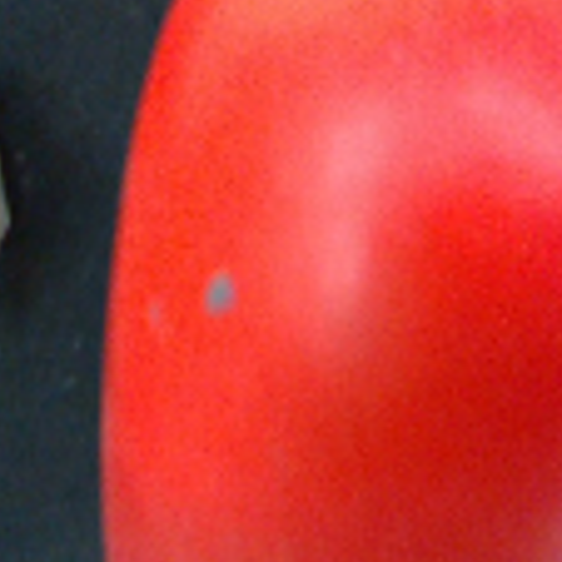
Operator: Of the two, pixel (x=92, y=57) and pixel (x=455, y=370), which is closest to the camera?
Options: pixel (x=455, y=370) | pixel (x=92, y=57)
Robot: pixel (x=455, y=370)
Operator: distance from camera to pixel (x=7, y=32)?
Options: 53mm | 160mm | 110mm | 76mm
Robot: 76mm
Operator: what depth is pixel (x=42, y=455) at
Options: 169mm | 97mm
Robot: 97mm
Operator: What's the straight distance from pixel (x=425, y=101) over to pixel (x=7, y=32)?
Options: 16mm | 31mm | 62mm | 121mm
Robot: 62mm
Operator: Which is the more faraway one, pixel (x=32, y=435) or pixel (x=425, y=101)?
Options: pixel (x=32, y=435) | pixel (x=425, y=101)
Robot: pixel (x=32, y=435)
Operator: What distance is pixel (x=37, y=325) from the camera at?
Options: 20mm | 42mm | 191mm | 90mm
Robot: 90mm
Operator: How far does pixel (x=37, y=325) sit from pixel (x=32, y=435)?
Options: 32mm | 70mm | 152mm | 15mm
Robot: 15mm
